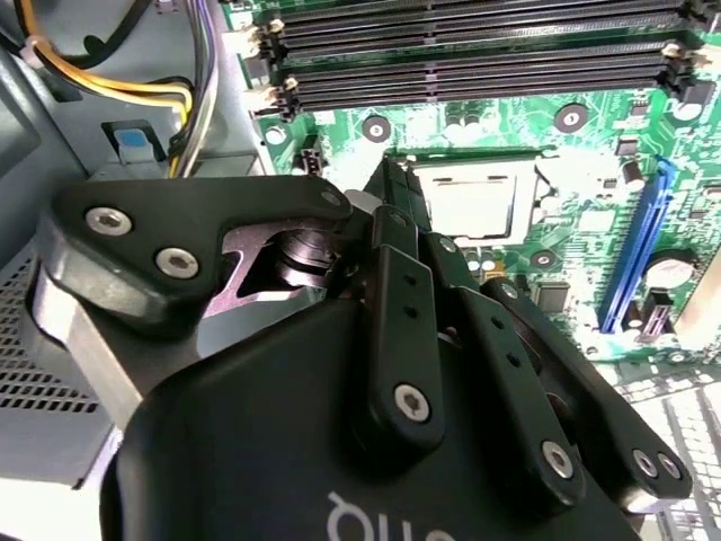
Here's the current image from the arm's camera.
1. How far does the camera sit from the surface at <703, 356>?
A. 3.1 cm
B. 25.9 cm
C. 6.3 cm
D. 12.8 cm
B
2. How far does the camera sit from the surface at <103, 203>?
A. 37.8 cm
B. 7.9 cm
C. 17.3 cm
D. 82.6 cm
B
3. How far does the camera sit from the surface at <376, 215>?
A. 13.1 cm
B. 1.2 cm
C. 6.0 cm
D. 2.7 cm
A
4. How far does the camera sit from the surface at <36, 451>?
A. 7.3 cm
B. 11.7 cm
B
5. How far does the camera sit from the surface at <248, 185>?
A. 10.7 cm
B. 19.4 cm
A
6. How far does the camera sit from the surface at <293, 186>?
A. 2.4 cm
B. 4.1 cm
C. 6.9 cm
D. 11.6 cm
D
